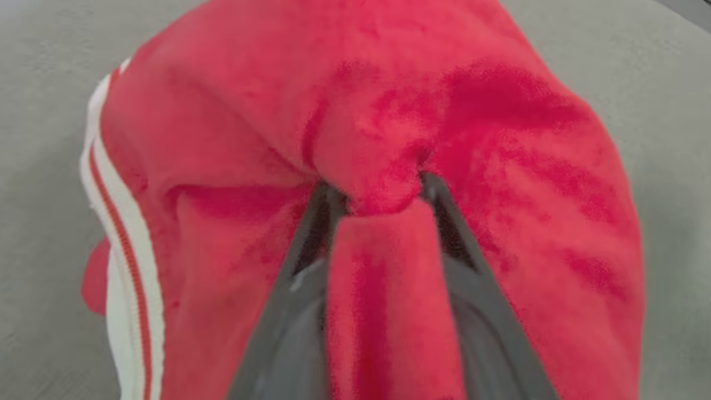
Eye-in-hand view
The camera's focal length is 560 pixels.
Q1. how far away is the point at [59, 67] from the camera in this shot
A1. approximately 31.4 cm

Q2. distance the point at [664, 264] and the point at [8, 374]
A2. approximately 34.1 cm

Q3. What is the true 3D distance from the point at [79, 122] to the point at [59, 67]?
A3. approximately 4.3 cm

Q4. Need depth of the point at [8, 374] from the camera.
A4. approximately 23.4 cm

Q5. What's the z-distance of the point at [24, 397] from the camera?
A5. approximately 23.1 cm

